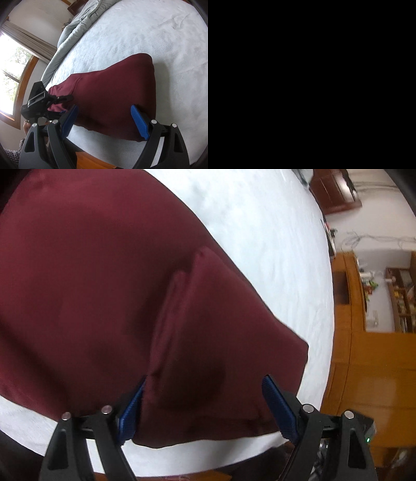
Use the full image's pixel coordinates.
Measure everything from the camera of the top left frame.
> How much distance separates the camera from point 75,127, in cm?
Roughly 25.0 centimetres from the viewpoint.
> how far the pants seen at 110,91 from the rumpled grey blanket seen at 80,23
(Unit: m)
Estimated: 0.957 metres.
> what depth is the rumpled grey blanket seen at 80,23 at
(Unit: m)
0.693 metres from the camera.
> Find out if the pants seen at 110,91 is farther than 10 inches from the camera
no
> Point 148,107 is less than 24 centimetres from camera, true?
yes
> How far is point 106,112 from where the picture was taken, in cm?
Estimated at 14.9 centimetres.
